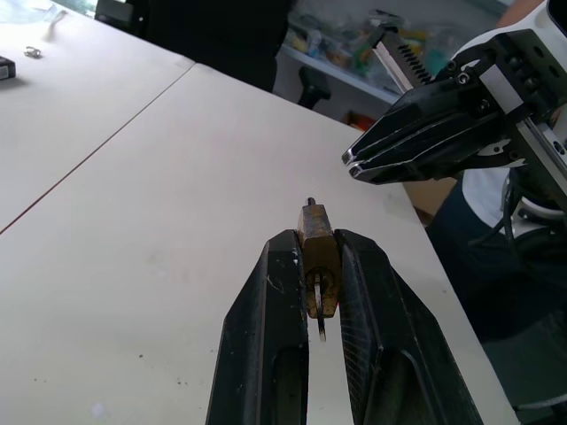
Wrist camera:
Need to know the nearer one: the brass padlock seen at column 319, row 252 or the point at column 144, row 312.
the brass padlock seen at column 319, row 252
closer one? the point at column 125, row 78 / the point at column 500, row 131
the point at column 500, row 131
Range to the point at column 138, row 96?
roughly 42.4 centimetres
